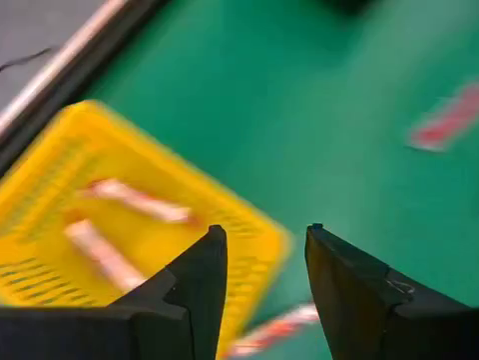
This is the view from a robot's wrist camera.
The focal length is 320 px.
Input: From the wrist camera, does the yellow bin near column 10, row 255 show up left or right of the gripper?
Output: left
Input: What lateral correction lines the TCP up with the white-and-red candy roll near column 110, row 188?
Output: 10.0 centimeters to the left
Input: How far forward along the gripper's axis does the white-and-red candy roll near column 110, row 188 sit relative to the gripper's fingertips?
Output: 11.4 centimeters
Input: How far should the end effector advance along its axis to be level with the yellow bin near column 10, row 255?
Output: 7.4 centimeters
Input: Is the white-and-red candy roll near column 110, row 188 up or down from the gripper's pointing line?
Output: down
